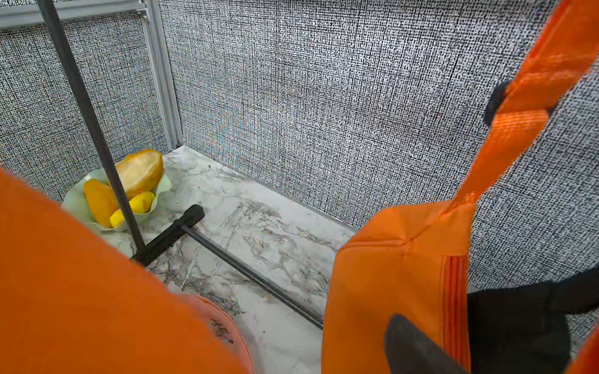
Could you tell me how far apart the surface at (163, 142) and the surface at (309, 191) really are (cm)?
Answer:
52.5
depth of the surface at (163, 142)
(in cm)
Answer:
86.4
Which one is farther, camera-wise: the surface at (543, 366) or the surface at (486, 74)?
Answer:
surface at (486, 74)
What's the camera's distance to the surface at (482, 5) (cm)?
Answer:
38.8
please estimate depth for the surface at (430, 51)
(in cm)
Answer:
44.1
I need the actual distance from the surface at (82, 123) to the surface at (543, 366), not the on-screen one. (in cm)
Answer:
86.1
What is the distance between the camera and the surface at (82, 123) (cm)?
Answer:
62.9
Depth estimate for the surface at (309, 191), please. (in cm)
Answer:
70.1
